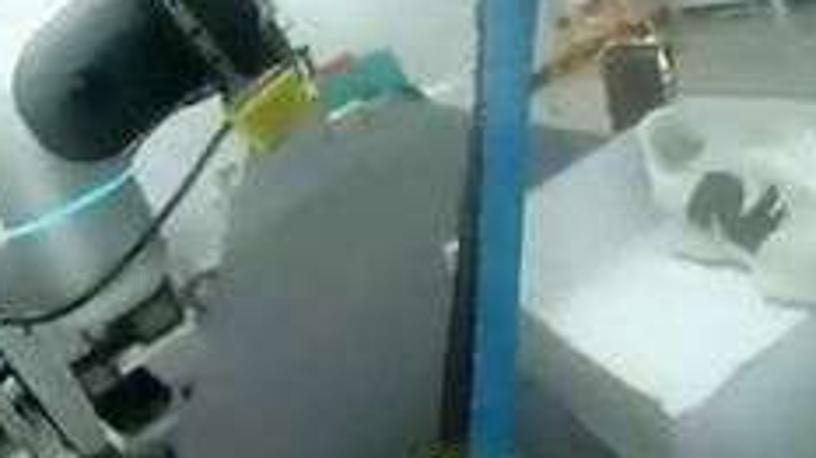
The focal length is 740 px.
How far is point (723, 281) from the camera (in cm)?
57.3
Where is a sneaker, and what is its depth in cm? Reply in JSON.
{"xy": [800, 211], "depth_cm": 48.5}
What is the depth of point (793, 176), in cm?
49.5
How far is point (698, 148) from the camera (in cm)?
62.1
